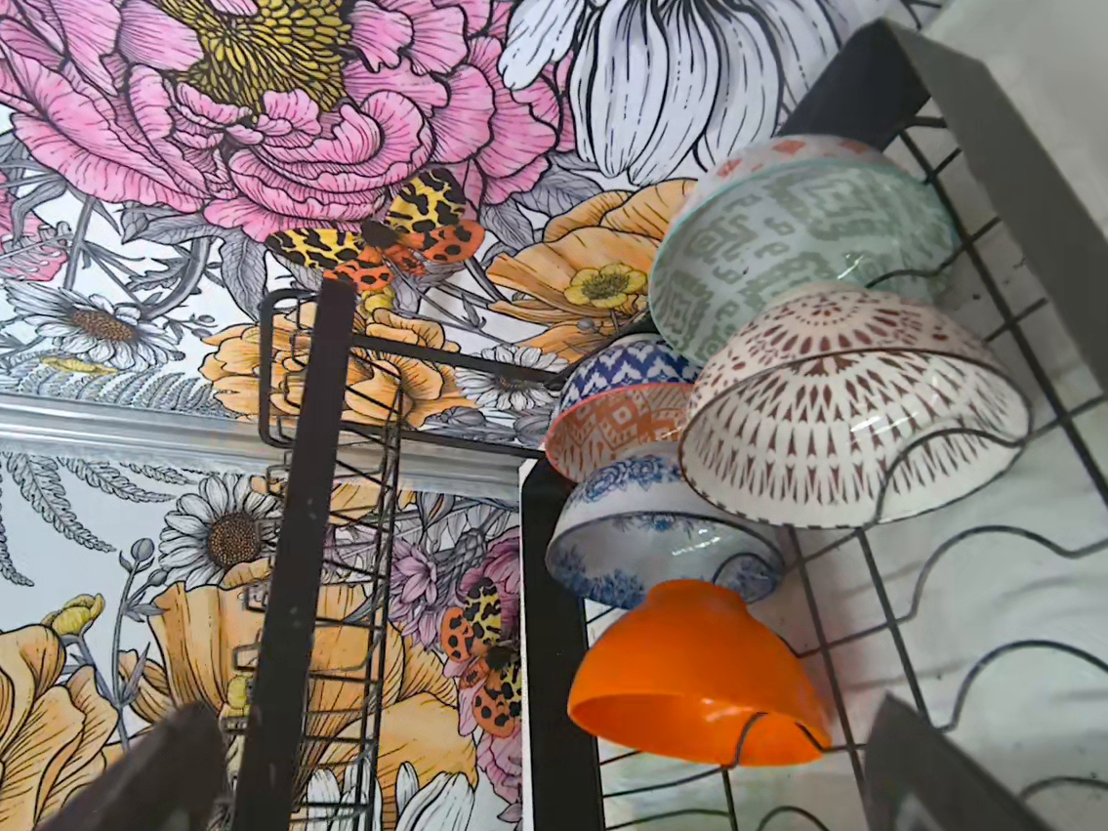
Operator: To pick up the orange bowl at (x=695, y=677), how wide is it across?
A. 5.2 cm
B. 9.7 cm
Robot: B
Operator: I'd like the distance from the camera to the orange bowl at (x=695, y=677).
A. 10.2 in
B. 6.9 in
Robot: A
